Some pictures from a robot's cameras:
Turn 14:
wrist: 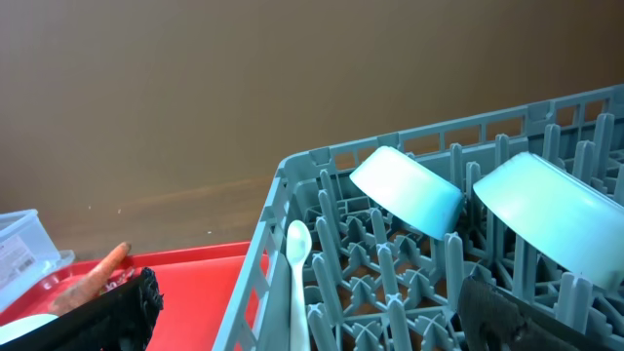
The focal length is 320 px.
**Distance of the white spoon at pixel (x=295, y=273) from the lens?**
Approx. 322 mm

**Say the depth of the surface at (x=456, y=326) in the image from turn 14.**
Approx. 259 mm

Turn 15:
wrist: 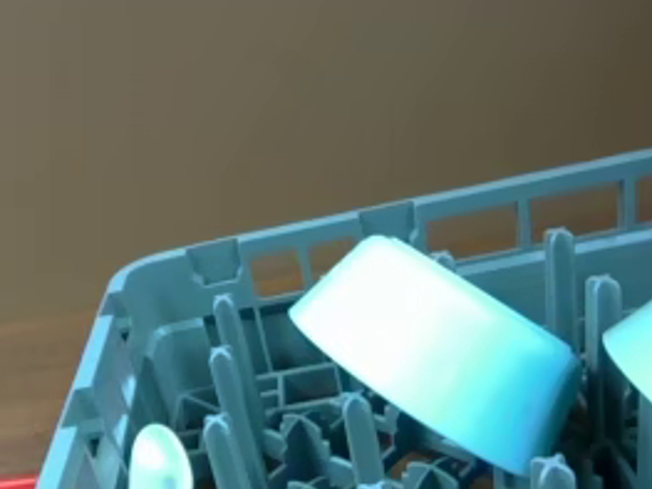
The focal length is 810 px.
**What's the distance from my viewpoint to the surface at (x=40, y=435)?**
Approx. 482 mm

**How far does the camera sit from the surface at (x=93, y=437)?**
Approx. 318 mm

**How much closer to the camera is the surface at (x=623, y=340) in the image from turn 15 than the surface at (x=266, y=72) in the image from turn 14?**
289 mm

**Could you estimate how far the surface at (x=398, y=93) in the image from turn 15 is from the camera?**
Approx. 577 mm

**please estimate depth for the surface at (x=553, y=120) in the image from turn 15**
Approx. 586 mm

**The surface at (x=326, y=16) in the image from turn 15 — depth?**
Approx. 557 mm

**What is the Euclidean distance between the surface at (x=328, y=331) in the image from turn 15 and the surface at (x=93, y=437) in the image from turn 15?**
Approx. 108 mm

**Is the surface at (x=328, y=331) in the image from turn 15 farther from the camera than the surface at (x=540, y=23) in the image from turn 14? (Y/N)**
N

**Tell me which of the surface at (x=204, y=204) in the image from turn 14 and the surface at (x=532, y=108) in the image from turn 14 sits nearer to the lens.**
The surface at (x=532, y=108) in the image from turn 14

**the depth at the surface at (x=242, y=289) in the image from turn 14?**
Approx. 235 mm

